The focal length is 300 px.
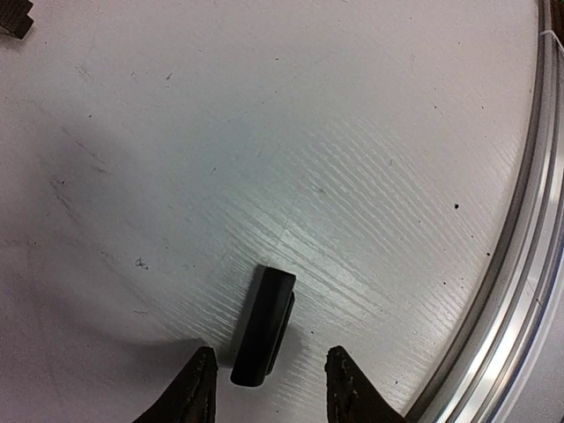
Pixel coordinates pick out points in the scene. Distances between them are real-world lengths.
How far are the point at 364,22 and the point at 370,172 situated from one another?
7.6 centimetres

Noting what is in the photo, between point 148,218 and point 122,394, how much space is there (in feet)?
0.221

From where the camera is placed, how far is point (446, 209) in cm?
13.0

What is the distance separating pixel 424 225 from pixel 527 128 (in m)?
0.145

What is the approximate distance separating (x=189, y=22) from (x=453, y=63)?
0.473 feet

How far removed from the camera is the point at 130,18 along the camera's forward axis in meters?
0.093

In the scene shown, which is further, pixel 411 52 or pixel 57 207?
pixel 411 52

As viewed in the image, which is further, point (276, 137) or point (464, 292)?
point (464, 292)

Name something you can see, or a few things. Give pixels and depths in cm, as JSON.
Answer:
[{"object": "blocky black cap", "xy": [263, 324], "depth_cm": 9.5}]

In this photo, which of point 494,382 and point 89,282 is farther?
point 494,382

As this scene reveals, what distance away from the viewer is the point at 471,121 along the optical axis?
0.141m

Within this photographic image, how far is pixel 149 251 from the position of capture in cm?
9.3

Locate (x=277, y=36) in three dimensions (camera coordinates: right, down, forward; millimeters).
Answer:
(1, -69, 110)

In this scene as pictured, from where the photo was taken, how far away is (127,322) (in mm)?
89

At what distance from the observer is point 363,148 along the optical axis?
117mm

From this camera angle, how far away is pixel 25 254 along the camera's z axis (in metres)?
0.080

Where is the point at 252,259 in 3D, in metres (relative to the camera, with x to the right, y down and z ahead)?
(-0.008, 0.019, 0.103)

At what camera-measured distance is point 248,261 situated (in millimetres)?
102
